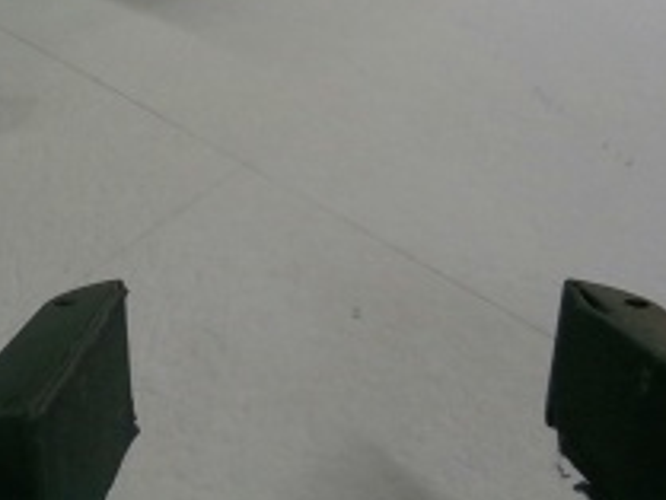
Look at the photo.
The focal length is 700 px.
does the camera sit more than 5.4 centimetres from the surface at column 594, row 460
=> Yes
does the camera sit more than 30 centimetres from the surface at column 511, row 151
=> No
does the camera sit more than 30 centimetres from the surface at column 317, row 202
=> No
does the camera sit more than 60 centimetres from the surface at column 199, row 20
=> No
